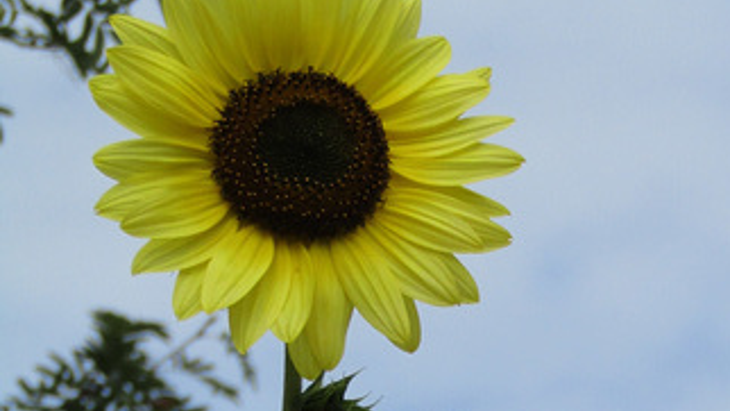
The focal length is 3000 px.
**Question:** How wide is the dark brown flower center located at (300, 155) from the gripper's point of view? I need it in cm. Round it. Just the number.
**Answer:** 6

